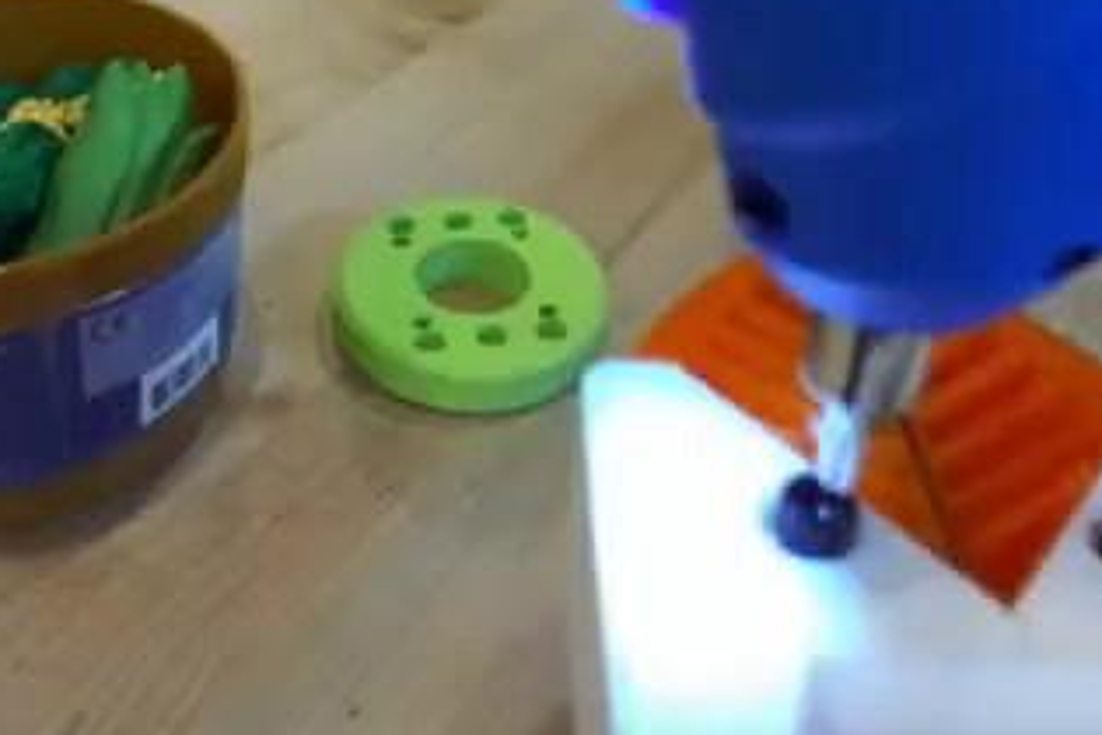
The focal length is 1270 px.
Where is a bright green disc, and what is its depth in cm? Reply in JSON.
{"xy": [474, 285], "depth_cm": 42.8}
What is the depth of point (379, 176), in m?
0.486
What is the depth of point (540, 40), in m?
0.580
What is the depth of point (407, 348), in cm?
38.3
